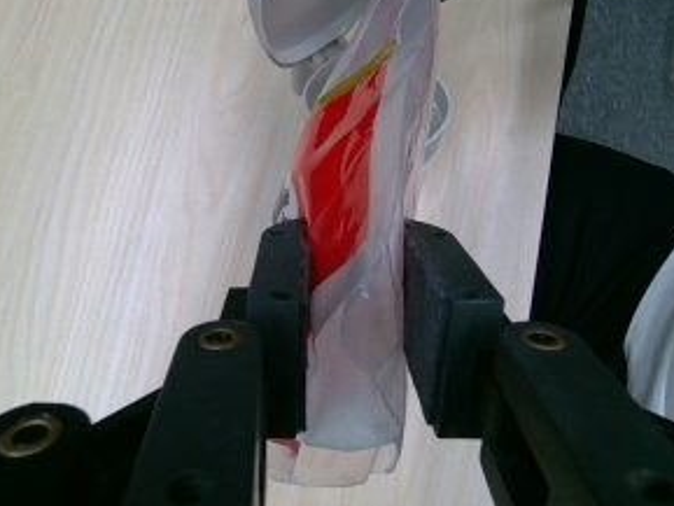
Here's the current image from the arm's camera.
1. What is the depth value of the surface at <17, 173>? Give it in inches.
Roughly 15.3 in
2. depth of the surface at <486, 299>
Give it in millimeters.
Roughly 82 mm
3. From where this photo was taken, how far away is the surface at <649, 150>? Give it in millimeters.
Roughly 1052 mm
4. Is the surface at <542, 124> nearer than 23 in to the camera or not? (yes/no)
Yes
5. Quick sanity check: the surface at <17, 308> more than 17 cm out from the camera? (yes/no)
Yes
